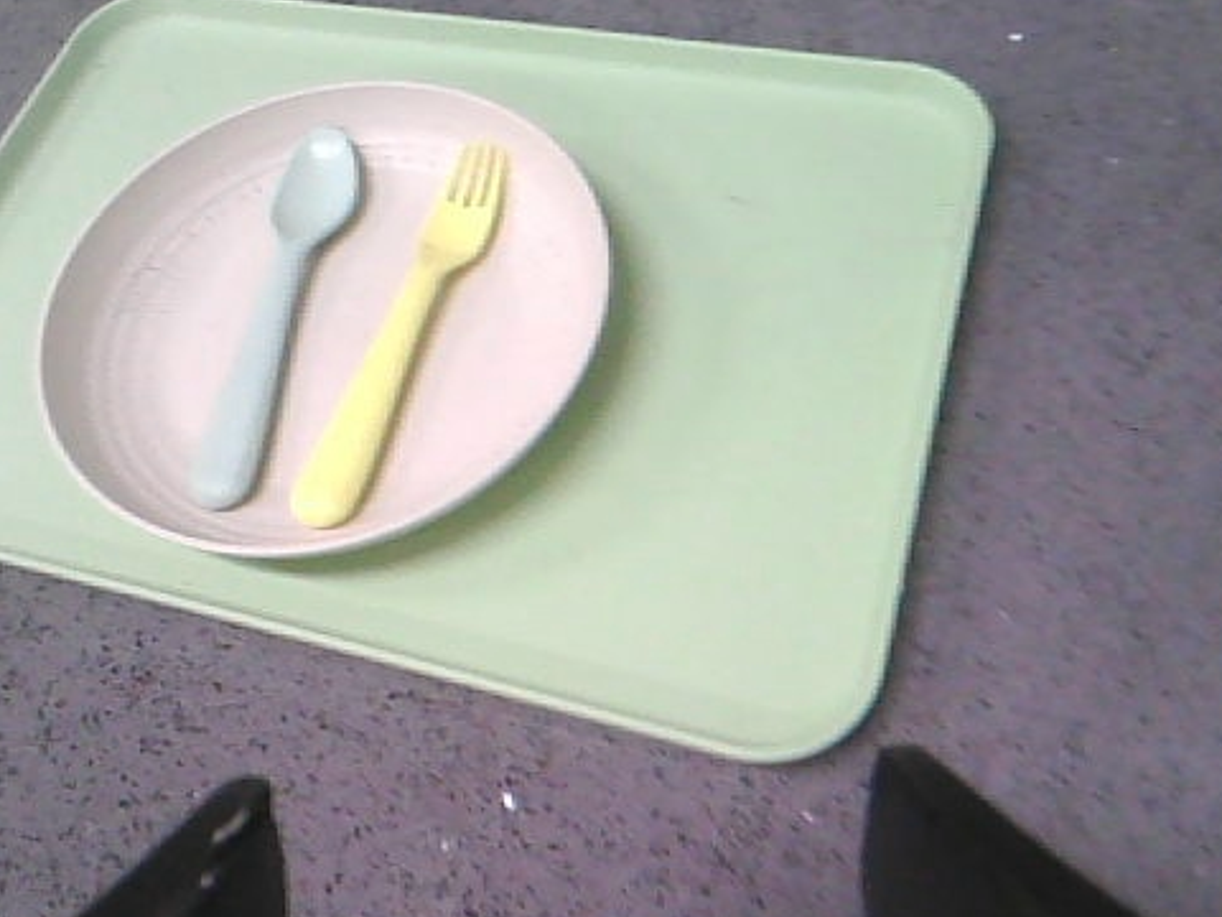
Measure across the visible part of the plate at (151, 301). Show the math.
True size ≈ 20.0 cm
Opposite edges: (61, 453), (589, 188)
Size in the image = √((589 − 61)² + (453 − 188)²) = 591 px
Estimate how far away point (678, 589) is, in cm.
37.8
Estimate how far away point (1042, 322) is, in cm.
40.8
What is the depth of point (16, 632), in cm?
41.2
